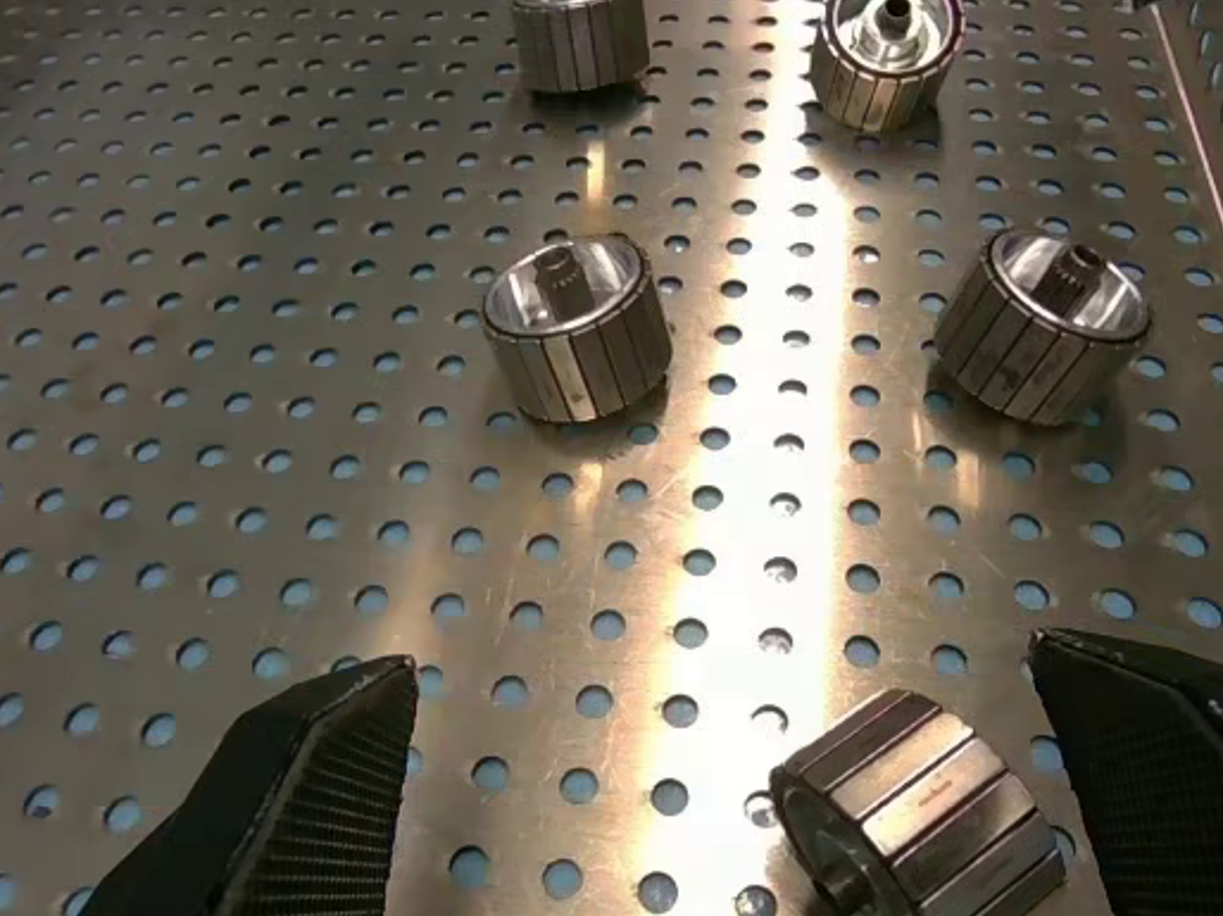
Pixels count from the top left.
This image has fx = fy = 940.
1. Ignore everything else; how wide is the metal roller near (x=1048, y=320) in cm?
3.4cm
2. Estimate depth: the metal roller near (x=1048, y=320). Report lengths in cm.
17.3cm
